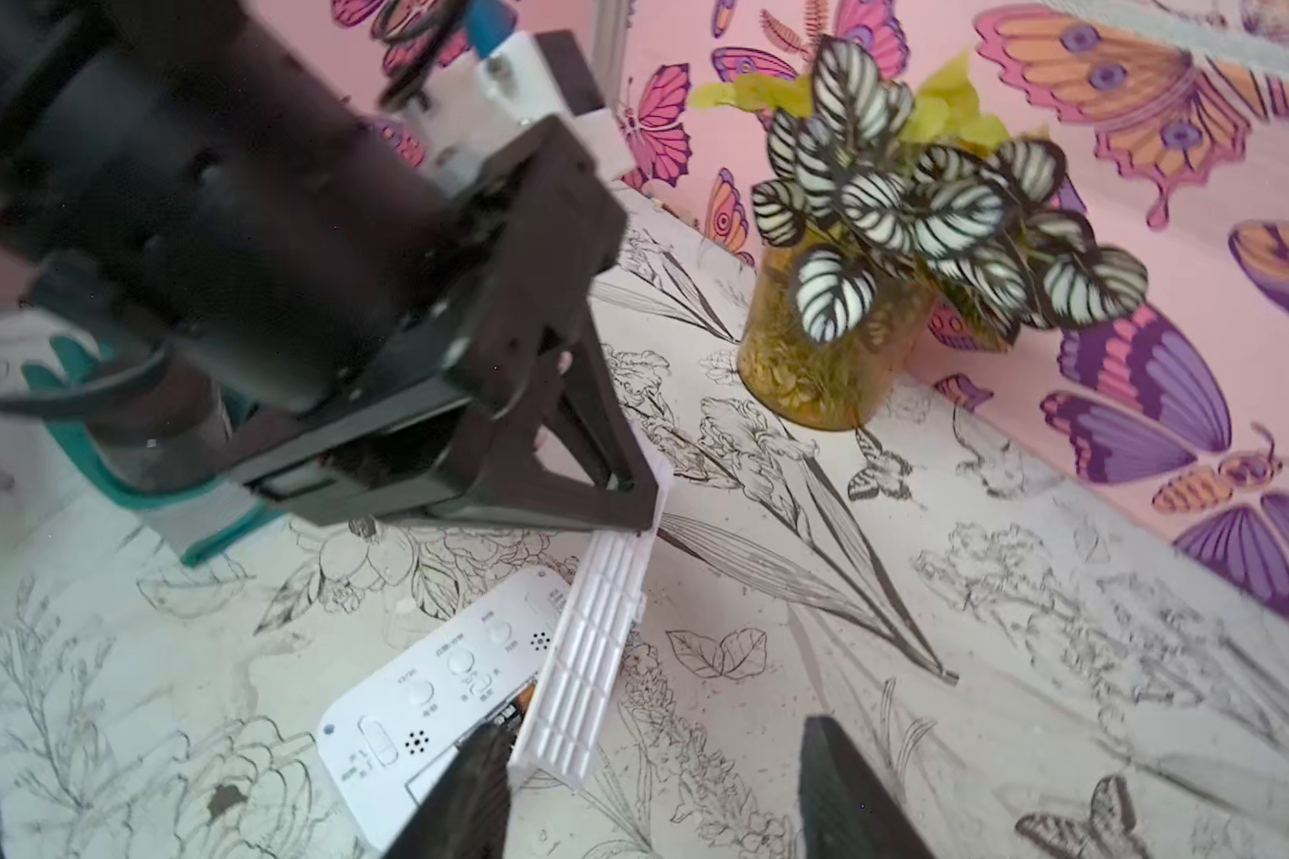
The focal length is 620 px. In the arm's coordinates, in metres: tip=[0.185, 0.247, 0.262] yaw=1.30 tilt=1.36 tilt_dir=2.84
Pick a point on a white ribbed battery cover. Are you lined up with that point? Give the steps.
White ribbed battery cover: at (595, 655)
Where the gripper would land, going straight down: below the image
Offset right in the image ~ -0.008 m
Offset up in the image ~ 0.048 m
Image right, in the arm's axes = (cos(yaw), sin(yaw)) = (cos(1.30), sin(1.30)) = (0.267, 0.964)
Image up, in the arm's axes = (-sin(yaw), cos(yaw)) = (-0.964, 0.267)
Move = offset right * image right + offset up * image up = -0.008 * (0.267, 0.964) + 0.048 * (-0.964, 0.267) = (-0.048, 0.005) m
New position = tip + move = (0.185, 0.247) + (-0.048, 0.005) = (0.137, 0.252) m
Length of the move = sqrt((-0.048)**2 + 0.005**2) = 0.048 m
Lined up (within 0.02 m)? 0.048 >= 0.02, so no
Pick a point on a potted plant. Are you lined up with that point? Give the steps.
Potted plant: at (885, 247)
Where the gripper would land, going straight down: below the image
Offset right in the image ~ 0.129 m
Offset up in the image ~ 0.270 m
Image right, in the arm's axes = (cos(yaw), sin(yaw)) = (cos(1.30), sin(1.30)) = (0.267, 0.964)
Image up, in the arm's axes = (-sin(yaw), cos(yaw)) = (-0.964, 0.267)
Move = offset right * image right + offset up * image up = 0.129 * (0.267, 0.964) + 0.270 * (-0.964, 0.267) = (-0.226, 0.196) m
New position = tip + move = (0.185, 0.247) + (-0.226, 0.196) = (-0.041, 0.443) m
Length of the move = sqrt((-0.226)**2 + 0.196**2) = 0.299 m
Lined up (within 0.02 m)? 0.299 >= 0.02, so no
